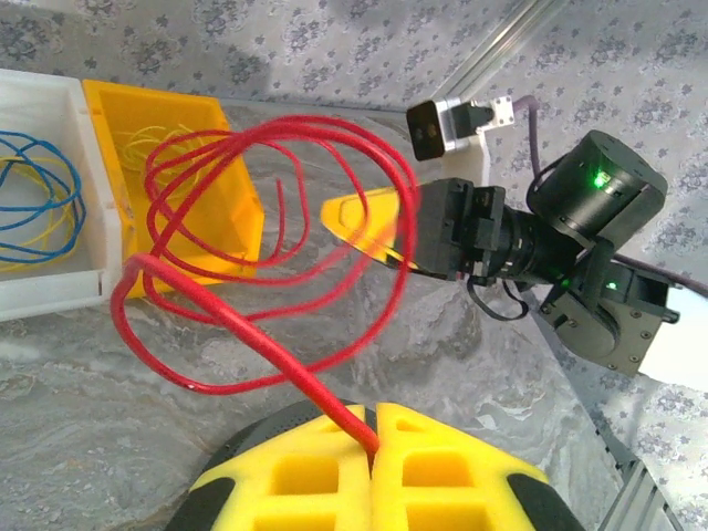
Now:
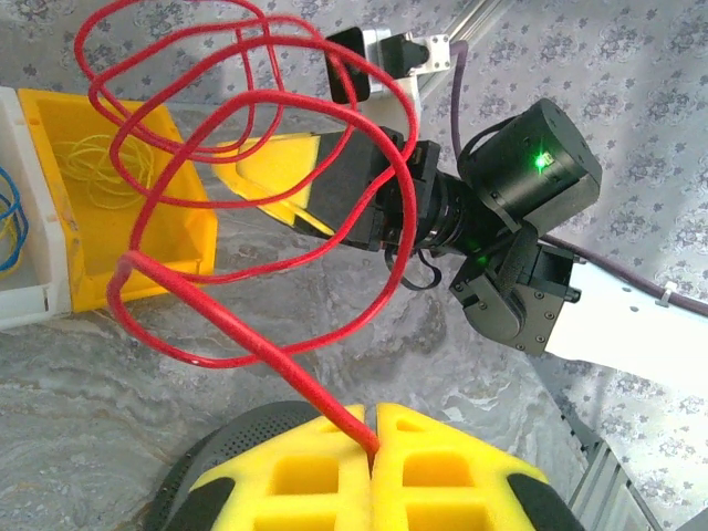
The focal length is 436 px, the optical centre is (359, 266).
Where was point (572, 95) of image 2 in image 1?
[623, 102]
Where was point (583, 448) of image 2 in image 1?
[618, 466]
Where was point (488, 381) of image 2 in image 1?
[522, 390]
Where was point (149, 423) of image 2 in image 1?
[191, 411]
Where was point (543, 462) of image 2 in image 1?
[577, 478]
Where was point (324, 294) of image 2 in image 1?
[362, 294]
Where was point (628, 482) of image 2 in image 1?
[666, 506]
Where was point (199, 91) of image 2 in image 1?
[246, 88]
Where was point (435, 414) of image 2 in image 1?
[468, 421]
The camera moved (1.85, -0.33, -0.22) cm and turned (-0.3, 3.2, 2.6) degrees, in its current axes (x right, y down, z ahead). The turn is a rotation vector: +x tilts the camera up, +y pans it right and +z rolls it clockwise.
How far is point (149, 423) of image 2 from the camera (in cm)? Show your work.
Match in image 1: (191, 411)
Lens distortion: small
Without the rotation = (191, 411) rotated by (0.3, -3.2, -2.6) degrees = (170, 420)
Shift in x = 170 − 149 = 21 px
Pixels from centre = 170 − 359 = -189 px
Depth = (focal length × move right − pixels from centre × move ahead) / shift = (436 × 1.85 − (-189) × (-0.22)) / 21 = (806.6 − 41.58) / 21 = 765.02 / 21 = 36.4 cm
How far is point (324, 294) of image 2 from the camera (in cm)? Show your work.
Match in image 1: (362, 294)
Lens distortion: small
Without the rotation = (362, 294) rotated by (0.3, -3.2, -2.6) degrees = (339, 292)
Shift in x = 339 − 324 = 15 px
Pixels from centre = 339 − 359 = -20 px
Depth = (focal length × move right − pixels from centre × move ahead) / shift = (436 × 1.85 − (-20) × (-0.22)) / 15 = (806.6 − 4.4) / 15 = 802.2 / 15 = 53.5 cm
